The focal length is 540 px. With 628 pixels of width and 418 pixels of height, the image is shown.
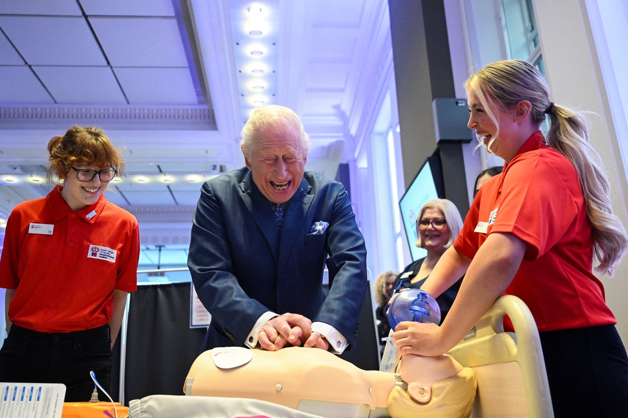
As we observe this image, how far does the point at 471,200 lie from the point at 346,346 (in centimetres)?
217

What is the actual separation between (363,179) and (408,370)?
6.91 metres

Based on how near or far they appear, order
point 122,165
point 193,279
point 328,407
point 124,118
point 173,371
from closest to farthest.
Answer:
point 328,407
point 193,279
point 122,165
point 173,371
point 124,118

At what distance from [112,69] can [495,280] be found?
20.4 feet

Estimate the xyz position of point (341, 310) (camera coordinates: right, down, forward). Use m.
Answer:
(0.07, 0.26, 1.38)

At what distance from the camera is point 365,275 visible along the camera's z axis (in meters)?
1.54

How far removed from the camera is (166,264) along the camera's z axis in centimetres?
1417

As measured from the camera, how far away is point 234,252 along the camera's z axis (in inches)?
62.4

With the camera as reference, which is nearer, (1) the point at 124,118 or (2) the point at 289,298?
(2) the point at 289,298

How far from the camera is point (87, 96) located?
22.7 feet

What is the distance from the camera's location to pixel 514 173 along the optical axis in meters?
1.07

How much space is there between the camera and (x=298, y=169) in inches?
61.5

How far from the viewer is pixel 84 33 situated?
5.57 meters

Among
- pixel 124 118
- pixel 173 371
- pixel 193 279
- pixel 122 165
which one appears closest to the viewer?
pixel 193 279

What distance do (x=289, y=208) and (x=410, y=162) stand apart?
265cm

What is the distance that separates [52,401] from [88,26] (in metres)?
5.35

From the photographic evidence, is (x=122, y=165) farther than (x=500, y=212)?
Yes

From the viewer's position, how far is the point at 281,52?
6031mm

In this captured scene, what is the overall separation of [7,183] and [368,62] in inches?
255

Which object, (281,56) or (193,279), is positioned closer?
(193,279)

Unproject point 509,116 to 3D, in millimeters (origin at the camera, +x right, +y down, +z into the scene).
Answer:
(440, -208, 1205)

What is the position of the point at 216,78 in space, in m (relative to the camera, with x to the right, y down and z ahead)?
(-1.15, -1.53, 6.28)

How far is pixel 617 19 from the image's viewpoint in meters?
2.18
